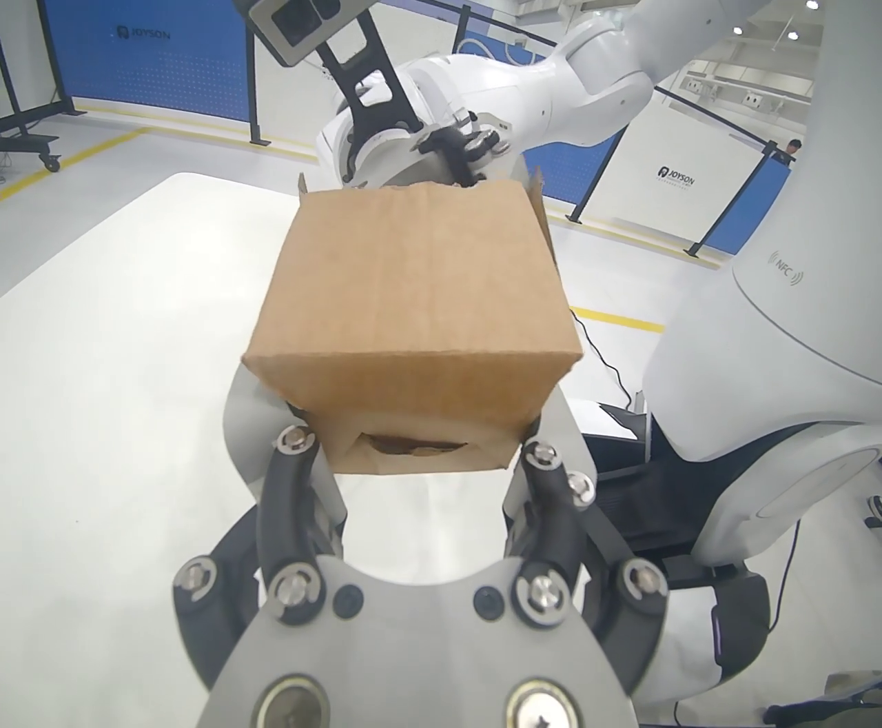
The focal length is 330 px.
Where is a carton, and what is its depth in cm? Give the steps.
Pixel: (413, 289)
Endpoints: (253, 334), (572, 322)
Apparent size = sqrt((572 - 253)**2 + (334 - 322)**2) = 319 px
Actual size ~ 7.7 cm
Depth = focal length * actual size / apparent size = 330 * 7.7 / 319 = 8.0 cm
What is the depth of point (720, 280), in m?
0.338
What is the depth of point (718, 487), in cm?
44.1
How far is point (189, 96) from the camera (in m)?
2.376
